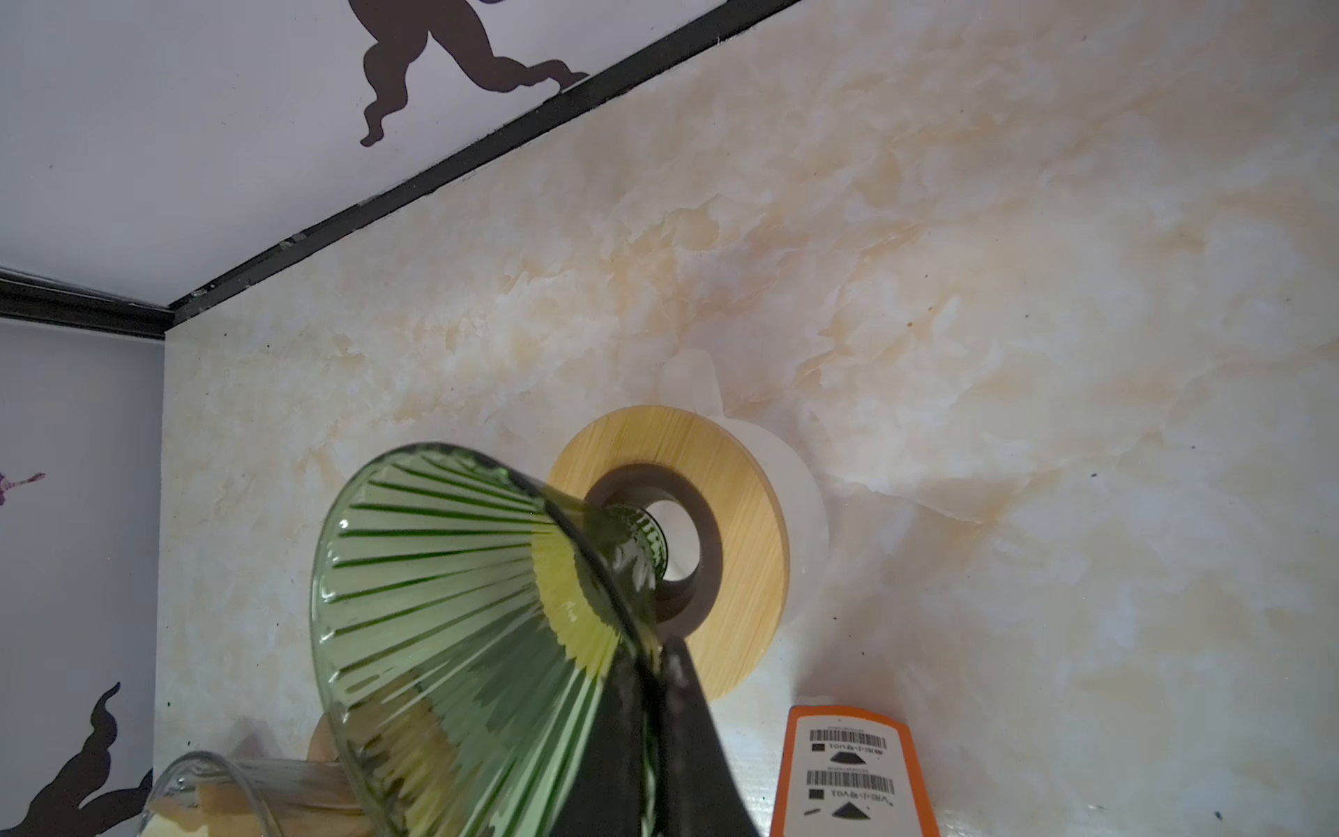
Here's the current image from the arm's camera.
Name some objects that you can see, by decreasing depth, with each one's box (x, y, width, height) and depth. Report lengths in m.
1. orange and white device: [771, 706, 168, 131], 0.177 m
2. clear glass cup: [137, 751, 238, 86], 0.150 m

